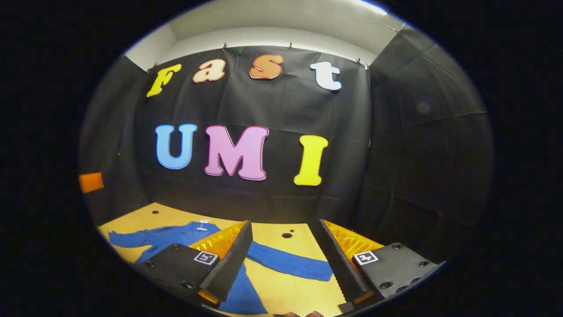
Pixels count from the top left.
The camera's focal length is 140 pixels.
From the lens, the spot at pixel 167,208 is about 0.69 m away.
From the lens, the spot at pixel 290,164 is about 0.73 m away.
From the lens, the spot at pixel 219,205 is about 0.72 m away.
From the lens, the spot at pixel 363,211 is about 0.68 m away.
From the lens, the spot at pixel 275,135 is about 0.70 m away.
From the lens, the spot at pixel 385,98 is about 0.57 m away.
